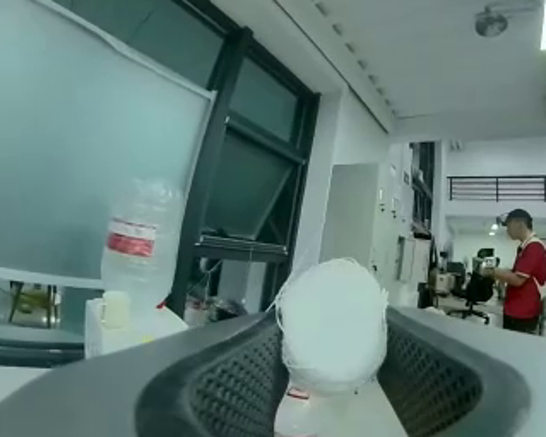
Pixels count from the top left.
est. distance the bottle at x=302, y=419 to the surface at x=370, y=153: 237.6 centimeters.
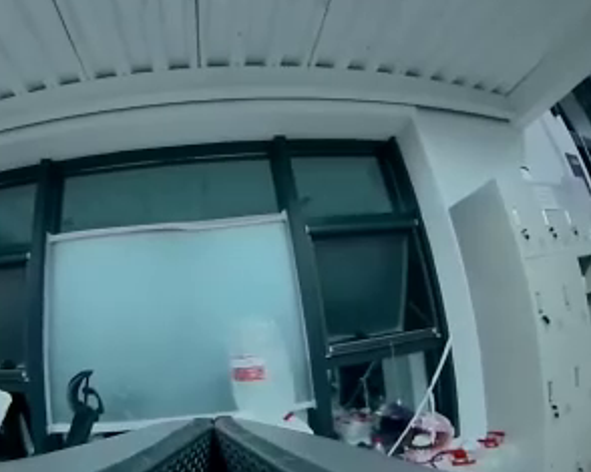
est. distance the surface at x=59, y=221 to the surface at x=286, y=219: 153.1 centimeters.
